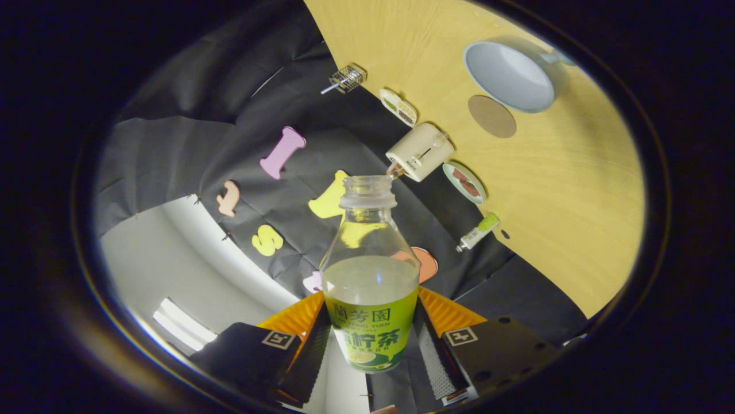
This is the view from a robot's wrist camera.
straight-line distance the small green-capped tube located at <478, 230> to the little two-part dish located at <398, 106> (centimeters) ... 59
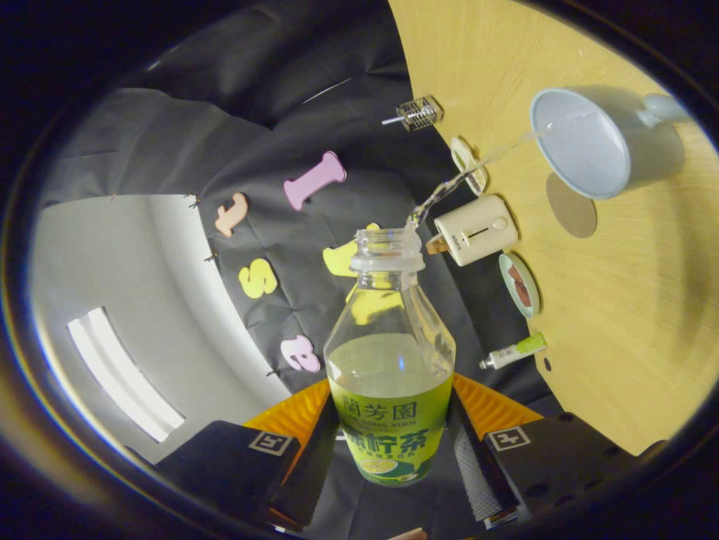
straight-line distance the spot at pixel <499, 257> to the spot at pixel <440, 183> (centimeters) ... 34
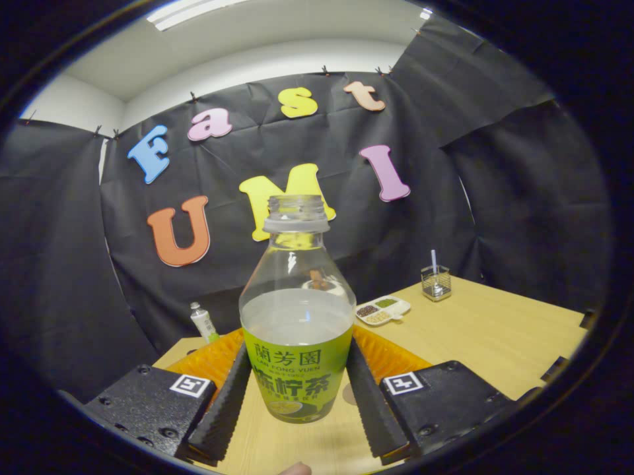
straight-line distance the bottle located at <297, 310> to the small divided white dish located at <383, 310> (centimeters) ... 59
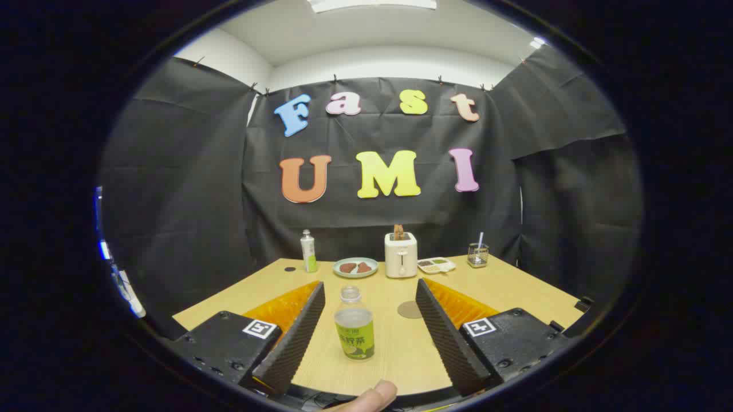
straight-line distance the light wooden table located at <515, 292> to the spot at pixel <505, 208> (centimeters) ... 77
